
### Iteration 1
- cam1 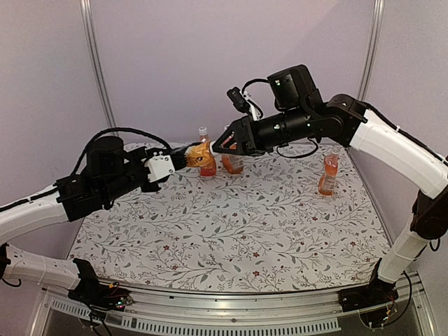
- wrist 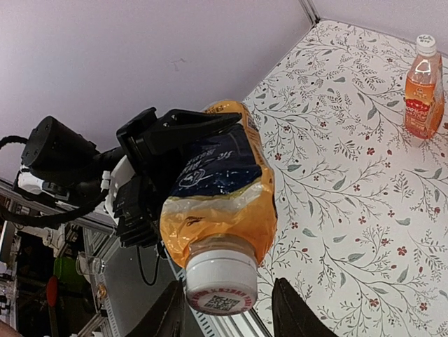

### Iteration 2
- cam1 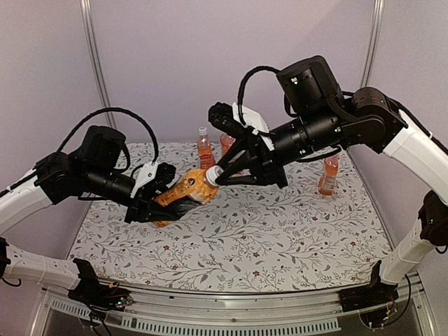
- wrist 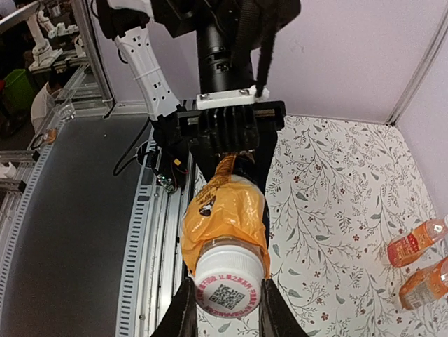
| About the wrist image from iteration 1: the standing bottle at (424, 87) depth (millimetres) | 251 |
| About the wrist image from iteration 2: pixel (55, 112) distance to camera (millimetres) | 692 |
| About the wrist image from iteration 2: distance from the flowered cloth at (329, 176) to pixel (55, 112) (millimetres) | 913 |
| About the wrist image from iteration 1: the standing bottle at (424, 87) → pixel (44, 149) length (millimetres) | 469 |
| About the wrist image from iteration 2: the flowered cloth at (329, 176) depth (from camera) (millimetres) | 584 |
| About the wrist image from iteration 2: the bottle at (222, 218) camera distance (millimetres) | 109 |
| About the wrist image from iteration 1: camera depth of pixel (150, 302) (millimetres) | 568 |
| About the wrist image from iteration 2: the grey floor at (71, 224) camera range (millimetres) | 480 |
